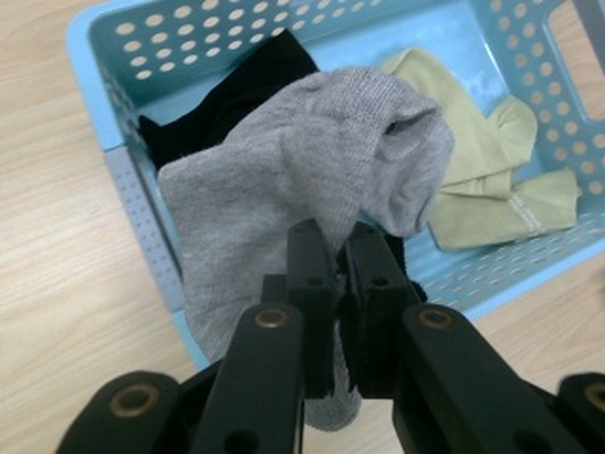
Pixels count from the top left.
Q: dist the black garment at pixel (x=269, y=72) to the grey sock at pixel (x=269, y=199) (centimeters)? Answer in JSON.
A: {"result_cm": 17.1}
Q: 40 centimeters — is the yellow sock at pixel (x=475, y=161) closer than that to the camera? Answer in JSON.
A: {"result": true}
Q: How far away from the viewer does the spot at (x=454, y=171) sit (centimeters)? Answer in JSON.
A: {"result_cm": 29.5}
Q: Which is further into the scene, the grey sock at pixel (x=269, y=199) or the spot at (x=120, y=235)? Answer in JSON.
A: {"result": "spot at (x=120, y=235)"}
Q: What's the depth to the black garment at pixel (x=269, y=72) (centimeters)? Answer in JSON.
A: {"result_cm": 26.8}
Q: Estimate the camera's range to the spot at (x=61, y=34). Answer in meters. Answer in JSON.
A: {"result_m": 0.258}
